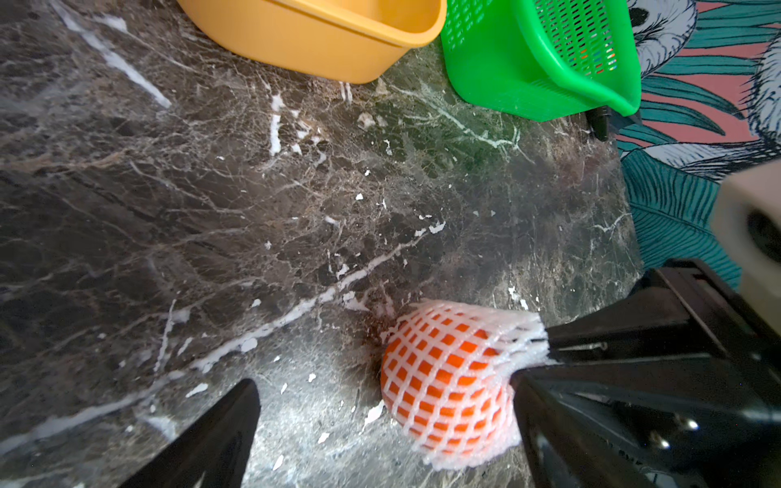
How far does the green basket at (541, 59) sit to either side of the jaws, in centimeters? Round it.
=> right 11
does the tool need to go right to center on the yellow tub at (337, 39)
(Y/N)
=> N
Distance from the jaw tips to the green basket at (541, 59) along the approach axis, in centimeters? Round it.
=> 16
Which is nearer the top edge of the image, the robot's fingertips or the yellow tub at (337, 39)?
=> the yellow tub at (337, 39)
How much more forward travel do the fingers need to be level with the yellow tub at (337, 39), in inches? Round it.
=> 5
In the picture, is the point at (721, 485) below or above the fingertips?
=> below
